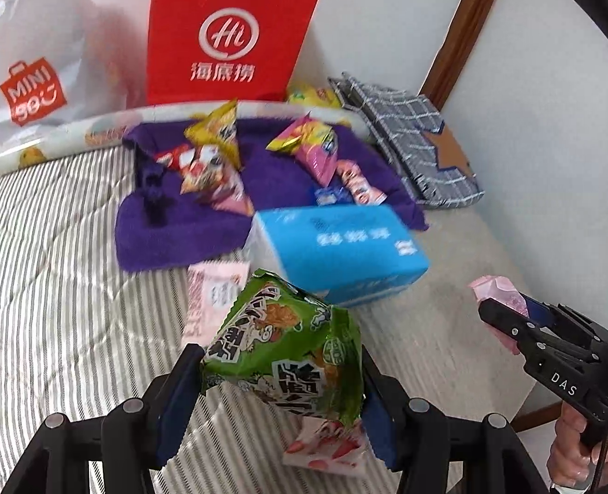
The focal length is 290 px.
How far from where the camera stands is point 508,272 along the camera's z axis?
43.9 cm

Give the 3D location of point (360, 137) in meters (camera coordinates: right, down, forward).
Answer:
(0.109, -0.205, 0.501)

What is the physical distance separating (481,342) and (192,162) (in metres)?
0.39

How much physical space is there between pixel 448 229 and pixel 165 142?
44.7cm

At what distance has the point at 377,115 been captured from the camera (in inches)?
17.56

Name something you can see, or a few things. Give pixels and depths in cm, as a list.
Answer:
- purple towel (197, 232): 22.6 cm
- pink-and-yellow bag (307, 147): 35.6 cm
- pink strawberry packet (326, 451): 16.6 cm
- yellow bag (217, 133): 29.0 cm
- green snack bag (284, 353): 9.3 cm

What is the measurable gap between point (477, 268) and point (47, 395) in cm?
55.5

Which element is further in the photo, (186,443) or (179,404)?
(186,443)

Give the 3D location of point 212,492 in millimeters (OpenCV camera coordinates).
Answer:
(-59, 168, 134)

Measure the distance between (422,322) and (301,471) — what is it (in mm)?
200

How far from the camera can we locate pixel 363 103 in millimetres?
468

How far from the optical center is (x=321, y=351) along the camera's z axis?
0.307 feet

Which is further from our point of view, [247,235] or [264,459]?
[247,235]

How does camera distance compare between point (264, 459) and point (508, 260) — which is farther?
point (508, 260)

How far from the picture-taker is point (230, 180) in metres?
0.28

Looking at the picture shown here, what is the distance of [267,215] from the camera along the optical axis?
23.4cm

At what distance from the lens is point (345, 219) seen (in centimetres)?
25.6

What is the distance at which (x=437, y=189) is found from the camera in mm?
434
